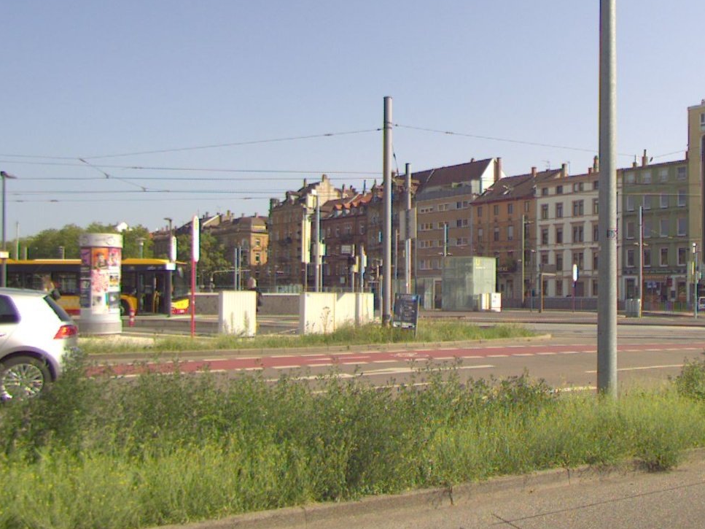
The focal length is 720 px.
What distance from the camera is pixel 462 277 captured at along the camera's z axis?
5620 centimetres

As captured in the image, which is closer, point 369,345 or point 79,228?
point 369,345

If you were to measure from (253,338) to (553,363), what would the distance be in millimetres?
7084

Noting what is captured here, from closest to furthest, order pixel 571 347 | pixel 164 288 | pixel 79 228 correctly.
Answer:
pixel 571 347 < pixel 79 228 < pixel 164 288

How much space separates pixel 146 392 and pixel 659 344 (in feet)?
48.3

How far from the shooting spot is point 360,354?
48.1 ft

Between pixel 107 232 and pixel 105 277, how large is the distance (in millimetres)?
1237

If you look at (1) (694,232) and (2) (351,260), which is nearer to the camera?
(1) (694,232)

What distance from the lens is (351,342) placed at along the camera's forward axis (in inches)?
677

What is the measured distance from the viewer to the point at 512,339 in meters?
18.5

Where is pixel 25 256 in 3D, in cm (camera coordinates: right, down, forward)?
(-1623, -38, 3904)

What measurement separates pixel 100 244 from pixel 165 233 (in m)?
14.5

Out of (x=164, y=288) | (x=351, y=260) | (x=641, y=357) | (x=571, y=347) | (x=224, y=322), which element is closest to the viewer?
(x=641, y=357)

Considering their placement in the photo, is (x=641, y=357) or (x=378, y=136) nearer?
(x=641, y=357)

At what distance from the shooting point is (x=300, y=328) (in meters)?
18.6

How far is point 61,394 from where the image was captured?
5647 mm

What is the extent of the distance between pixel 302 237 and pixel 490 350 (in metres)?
10.5

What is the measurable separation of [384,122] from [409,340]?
7487 mm

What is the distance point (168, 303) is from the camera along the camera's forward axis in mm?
38171

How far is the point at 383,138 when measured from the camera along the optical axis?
879 inches

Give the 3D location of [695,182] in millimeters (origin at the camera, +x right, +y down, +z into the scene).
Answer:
(4324, -1010, 8574)

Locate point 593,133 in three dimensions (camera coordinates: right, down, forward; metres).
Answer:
(2.45, -1.28, 7.03)

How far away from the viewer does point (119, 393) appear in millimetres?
6076
